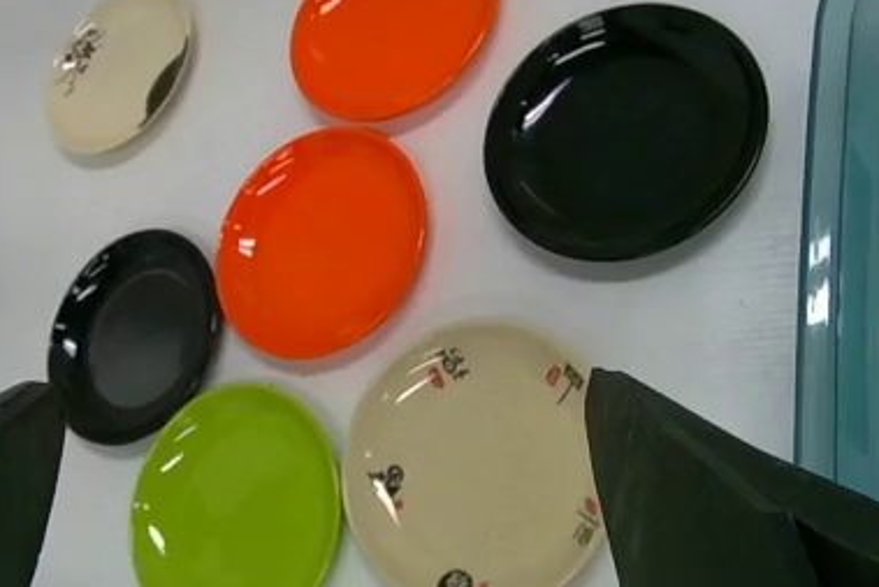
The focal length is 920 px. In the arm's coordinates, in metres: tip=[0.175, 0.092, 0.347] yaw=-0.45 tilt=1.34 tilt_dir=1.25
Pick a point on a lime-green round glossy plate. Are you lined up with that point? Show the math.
Lime-green round glossy plate: at (235, 525)
Going straight down, the gripper lands at: (708, 581)
Gap right in the image ≈ -0.257 m
Gap up in the image ≈ 0.048 m
Image right, in the arm's axes = (cos(yaw), sin(yaw)) = (cos(-0.45), sin(-0.45)) = (0.900, -0.435)
Image up, in the arm's axes = (-sin(yaw), cos(yaw)) = (0.435, 0.900)
Move = gap right × image right + gap up × image up = -0.257 × (0.900, -0.435) + 0.048 × (0.435, 0.900) = (-0.210, 0.155) m
Target = tip + move = (0.175, 0.092) + (-0.210, 0.155) = (-0.035, 0.247) m
Distance to move = √((-0.210)² + 0.155²) = 0.261 m
Lined up (within 0.02 m)? 0.261 ≥ 0.02, so no
